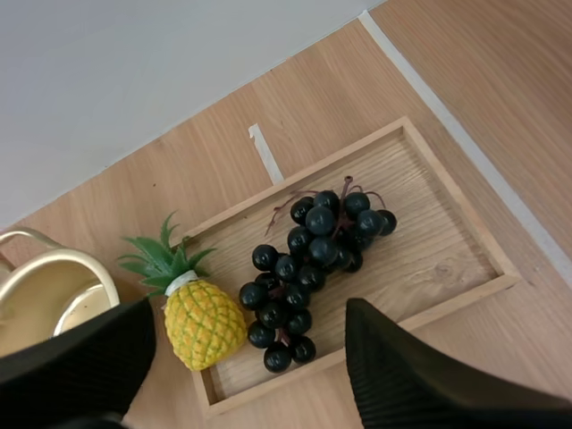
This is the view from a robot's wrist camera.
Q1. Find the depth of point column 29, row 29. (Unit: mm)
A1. Roughly 268 millimeters.

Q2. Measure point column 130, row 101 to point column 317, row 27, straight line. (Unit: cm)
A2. Roughly 21.2 centimeters.

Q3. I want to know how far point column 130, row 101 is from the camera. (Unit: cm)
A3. Roughly 35.7 centimeters.

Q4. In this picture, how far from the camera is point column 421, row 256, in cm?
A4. Roughly 27.5 centimeters.

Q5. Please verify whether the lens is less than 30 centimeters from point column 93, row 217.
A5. No.

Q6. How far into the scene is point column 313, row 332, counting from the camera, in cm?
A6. Roughly 28.3 centimeters.

